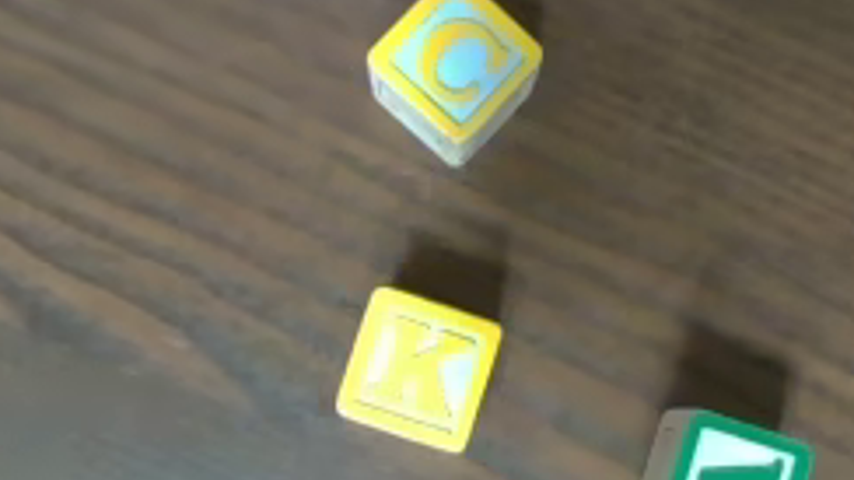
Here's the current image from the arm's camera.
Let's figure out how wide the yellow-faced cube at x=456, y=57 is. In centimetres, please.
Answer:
3.1 centimetres
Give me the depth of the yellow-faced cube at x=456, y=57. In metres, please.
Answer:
0.257 metres
